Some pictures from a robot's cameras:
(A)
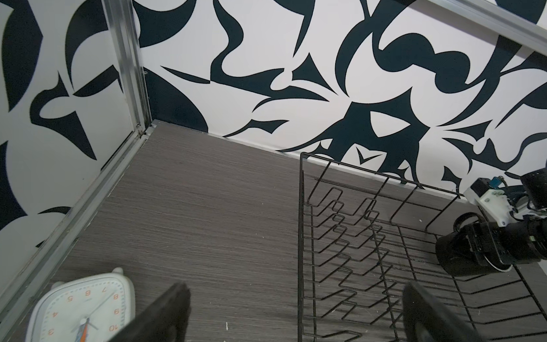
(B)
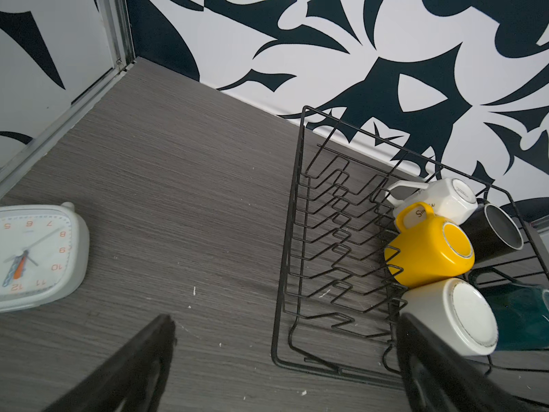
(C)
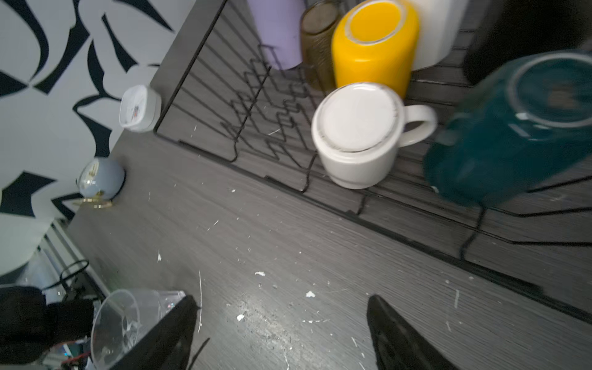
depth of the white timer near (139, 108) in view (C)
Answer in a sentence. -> The estimated depth of the white timer near (139, 108) in view (C) from the camera is 0.471 m.
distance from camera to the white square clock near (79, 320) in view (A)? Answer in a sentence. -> The z-distance from the camera to the white square clock near (79, 320) in view (A) is 0.282 m.
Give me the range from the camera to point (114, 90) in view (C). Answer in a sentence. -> The distance between the lens and point (114, 90) in view (C) is 0.558 m.
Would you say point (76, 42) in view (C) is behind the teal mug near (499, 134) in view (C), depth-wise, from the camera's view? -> yes
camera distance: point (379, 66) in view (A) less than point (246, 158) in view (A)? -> yes
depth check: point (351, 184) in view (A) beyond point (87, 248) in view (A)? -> yes
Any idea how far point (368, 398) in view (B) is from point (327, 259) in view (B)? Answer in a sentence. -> From point (368, 398) in view (B) to point (327, 259) in view (B) it is 0.175 m.
